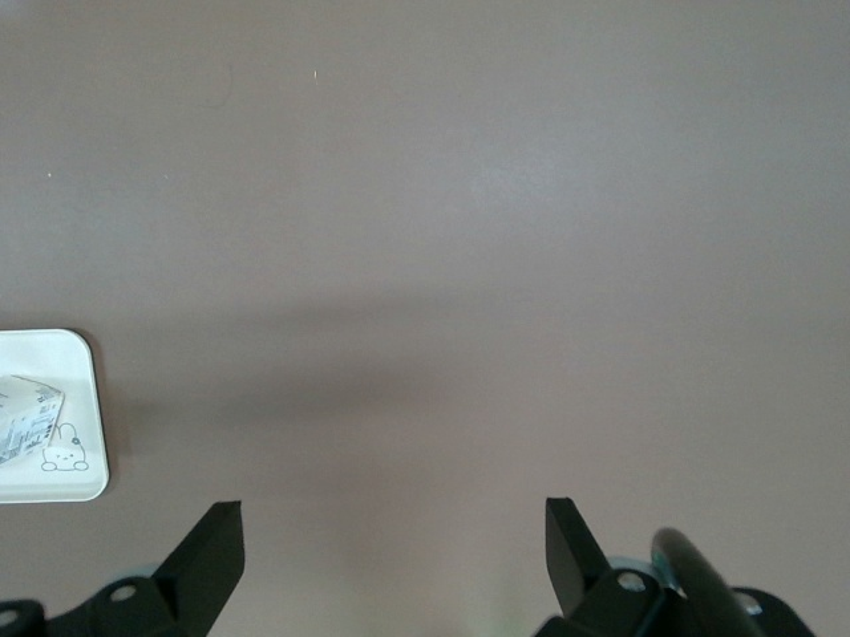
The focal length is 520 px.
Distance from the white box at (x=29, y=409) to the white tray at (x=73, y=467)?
94mm.
